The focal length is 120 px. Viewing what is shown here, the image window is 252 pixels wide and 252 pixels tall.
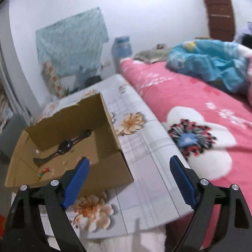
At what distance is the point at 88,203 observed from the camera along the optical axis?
21.4 cm

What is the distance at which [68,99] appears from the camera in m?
0.679

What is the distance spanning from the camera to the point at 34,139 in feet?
1.096

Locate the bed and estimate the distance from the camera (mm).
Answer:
(204, 108), 304 mm

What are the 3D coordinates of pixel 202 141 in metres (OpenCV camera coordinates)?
(0.169, 0.034, 0.224)

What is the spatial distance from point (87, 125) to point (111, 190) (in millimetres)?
222

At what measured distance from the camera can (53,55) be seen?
1559mm

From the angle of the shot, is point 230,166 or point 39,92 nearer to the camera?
point 230,166

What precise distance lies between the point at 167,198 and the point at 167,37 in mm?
2500

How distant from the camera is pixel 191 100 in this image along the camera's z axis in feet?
1.119

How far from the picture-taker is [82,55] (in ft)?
5.666

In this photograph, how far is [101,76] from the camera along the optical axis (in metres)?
2.055

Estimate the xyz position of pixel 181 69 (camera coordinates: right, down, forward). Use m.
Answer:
(0.286, -0.295, 0.523)

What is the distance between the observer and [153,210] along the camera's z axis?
174 millimetres

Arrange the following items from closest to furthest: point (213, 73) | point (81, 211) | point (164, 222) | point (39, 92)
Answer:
point (164, 222) < point (81, 211) < point (213, 73) < point (39, 92)

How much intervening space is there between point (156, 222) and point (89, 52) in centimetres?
224.5

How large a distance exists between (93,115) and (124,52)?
176.1cm

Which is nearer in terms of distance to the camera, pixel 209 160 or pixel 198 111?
pixel 209 160
